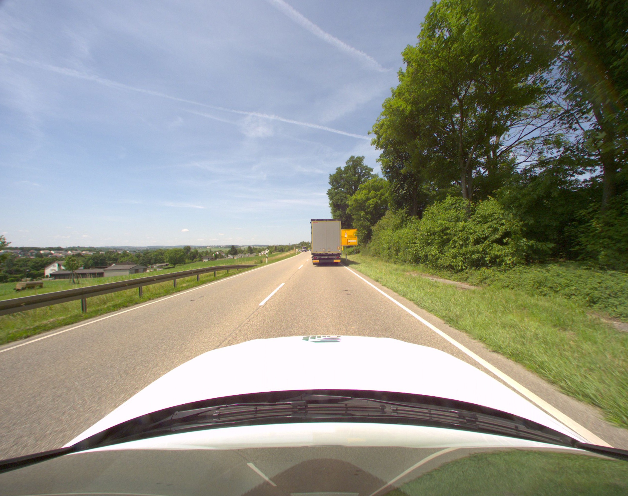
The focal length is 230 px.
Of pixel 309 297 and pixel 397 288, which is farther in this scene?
pixel 397 288

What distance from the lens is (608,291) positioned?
5.23 metres

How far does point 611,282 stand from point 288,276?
37.6ft

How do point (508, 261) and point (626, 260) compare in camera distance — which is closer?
point (626, 260)

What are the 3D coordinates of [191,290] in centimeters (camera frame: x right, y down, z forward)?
(-540, 185, 1001)

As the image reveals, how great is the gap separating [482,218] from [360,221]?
28.5 metres

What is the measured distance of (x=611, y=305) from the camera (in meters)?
5.03

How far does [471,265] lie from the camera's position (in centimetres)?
1021

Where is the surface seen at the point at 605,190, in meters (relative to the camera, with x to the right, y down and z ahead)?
(11.86, -2.29, 9.72)

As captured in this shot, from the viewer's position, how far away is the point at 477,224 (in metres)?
10.9

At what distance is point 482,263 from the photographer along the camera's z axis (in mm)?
10186

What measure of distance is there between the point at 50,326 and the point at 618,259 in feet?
45.0

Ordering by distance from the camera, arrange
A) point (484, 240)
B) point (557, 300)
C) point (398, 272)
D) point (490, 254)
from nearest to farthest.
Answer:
point (557, 300) → point (490, 254) → point (484, 240) → point (398, 272)

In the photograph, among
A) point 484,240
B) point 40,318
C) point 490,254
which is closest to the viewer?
point 40,318

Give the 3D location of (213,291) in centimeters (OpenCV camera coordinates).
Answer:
(-420, 179, 940)

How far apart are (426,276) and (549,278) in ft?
18.9

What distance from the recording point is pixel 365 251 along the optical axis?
1395 inches

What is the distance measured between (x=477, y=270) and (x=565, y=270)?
3184mm

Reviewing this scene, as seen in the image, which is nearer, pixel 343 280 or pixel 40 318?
pixel 40 318

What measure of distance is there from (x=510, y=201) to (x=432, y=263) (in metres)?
4.44

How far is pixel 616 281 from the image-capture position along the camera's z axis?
210 inches

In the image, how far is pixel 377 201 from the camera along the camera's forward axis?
3250 centimetres

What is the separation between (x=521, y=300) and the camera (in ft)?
19.3
